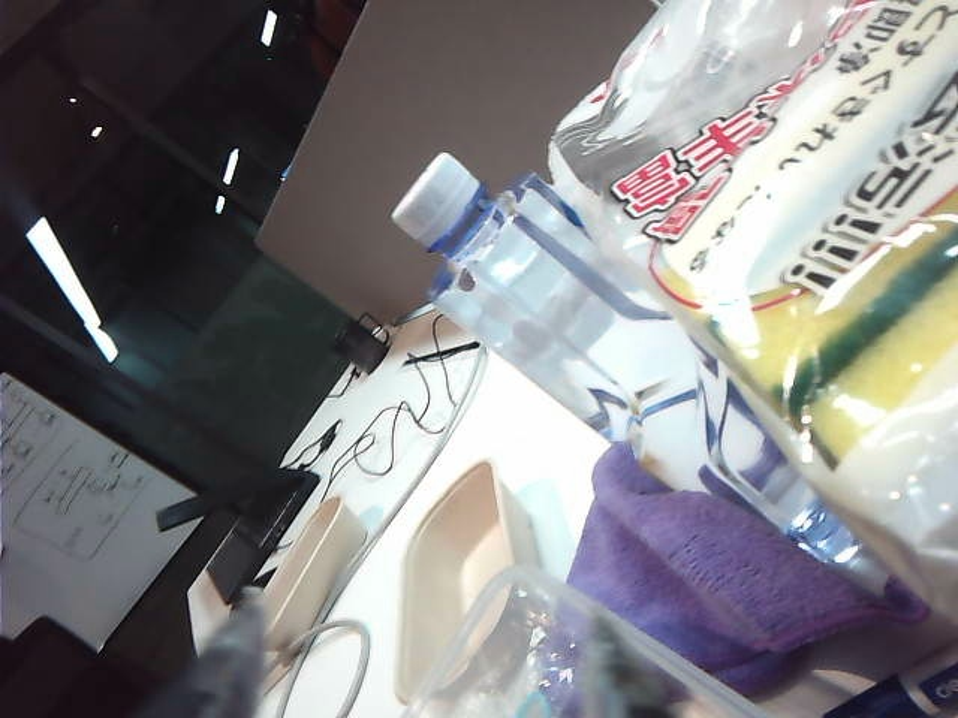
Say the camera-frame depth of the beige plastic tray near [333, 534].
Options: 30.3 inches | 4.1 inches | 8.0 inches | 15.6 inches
30.3 inches
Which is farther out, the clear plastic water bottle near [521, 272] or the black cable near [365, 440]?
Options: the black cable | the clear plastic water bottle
the black cable
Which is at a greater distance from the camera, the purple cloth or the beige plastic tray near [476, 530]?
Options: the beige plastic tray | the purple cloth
the beige plastic tray
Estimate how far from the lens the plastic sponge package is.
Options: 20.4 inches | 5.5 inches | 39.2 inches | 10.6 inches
5.5 inches
